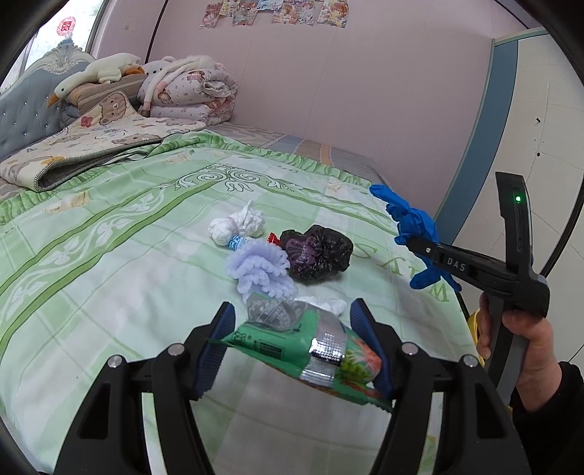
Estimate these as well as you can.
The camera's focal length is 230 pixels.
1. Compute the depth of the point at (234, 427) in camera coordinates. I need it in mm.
It's about 114 mm away.
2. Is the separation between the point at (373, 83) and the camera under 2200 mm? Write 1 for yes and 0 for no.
1
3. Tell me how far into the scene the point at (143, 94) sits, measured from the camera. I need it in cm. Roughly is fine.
Depth: 96 cm.
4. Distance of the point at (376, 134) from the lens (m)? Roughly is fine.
I'd say 1.39 m.
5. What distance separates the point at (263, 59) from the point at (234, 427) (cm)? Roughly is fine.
Roughly 193 cm.
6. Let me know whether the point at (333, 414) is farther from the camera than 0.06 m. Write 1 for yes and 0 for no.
1
